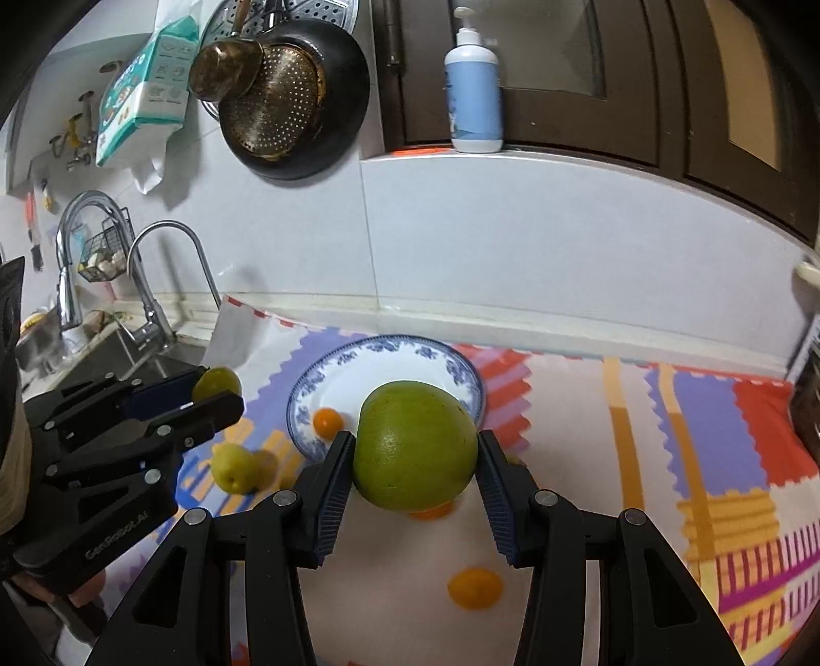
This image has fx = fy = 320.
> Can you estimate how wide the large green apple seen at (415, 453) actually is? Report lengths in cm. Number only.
4.0
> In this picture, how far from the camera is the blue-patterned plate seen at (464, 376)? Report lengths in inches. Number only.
13.8
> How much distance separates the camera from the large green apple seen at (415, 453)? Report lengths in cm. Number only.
9.2
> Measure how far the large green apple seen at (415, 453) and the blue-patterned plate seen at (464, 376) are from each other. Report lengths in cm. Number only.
26.5
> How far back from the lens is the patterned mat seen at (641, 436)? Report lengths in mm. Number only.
265
